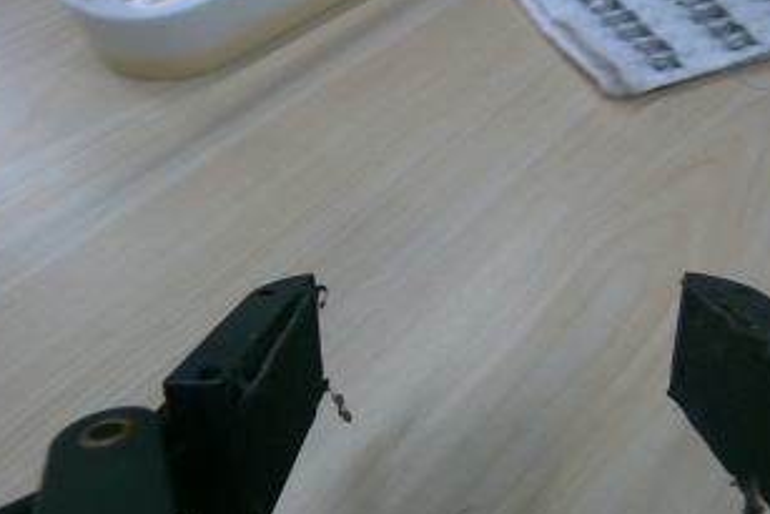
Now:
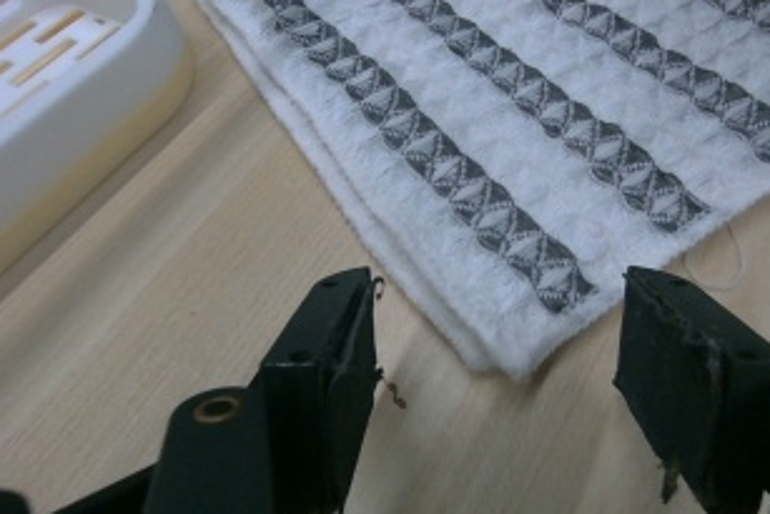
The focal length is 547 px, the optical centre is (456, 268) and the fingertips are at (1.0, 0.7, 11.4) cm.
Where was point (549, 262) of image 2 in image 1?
[658, 51]
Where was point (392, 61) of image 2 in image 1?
out of view
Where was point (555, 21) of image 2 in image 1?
out of view
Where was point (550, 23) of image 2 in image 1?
out of view
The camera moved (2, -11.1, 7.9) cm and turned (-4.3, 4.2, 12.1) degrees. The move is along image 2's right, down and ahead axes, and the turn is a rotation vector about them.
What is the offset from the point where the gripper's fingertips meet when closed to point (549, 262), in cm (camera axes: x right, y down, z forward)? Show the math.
Same point in image 1: (658, 51)
Lens distortion: small
Without the rotation = (658, 51) rotated by (4.3, -4.2, -12.1) degrees = (566, -27)
Parallax in y = -27 - 262 = -289 px
Pixels from centre = -27 - 268 = -295 px
Depth = (focal length · move down - pixels from centre · move ahead) / parallax = (547 · (-11.1) - (-295) · 7.9) / (-289) = (-6071.7 - (-2330.5)) / (-289) = -3741.2 / (-289) = 12.9 cm
Right of the camera = (x - centre x) · depth / focal length = (549 - 456) · 12.9 / 547 = 2.2 cm
Down from the camera = (y - centre y) · depth / focal length = (262 - 268) · 12.9 / 547 = -0.1 cm
Offset = (right, down, depth) - fingertips = (2.2, -0.1, 12.9) - (1.0, 0.7, 11.4) = (1.2, -0.8, 1.5) cm
If I closed now, would that point be between the fingertips? no
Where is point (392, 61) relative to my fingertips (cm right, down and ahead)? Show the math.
Same point in image 1: out of view, so can't triangulate
Estimated depth ≈ 16.3 cm
Right of the camera = (x - centre x) · depth / focal length = (392 - 456) · 16.3 / 547 = -1.9 cm
Down from the camera = (y - centre y) · depth / focal length = (61 - 268) · 16.3 / 547 = -6.2 cm
Offset = (right, down, depth) - fingertips = (-1.9, -6.2, 16.3) - (1.0, 0.7, 11.4) = (-2.9, -6.9, 4.9) cm
If I closed now, would that point be between the fingertips? no
